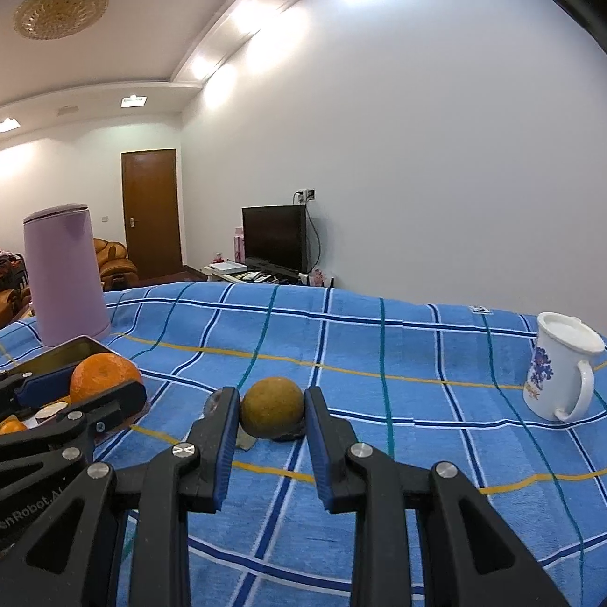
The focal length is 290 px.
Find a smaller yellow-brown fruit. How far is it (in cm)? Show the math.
Pixel: (272, 407)
Edges: (272, 377), (272, 438)
Span in pixels = 438 - 377 = 61 px
True span ≈ 2.5 cm
Distance = focal length × true span / span in pixels = 290 × 2.5 / 61 = 11.9 cm
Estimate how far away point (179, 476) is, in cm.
6.8
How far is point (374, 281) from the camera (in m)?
1.513
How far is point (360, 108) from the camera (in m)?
1.229
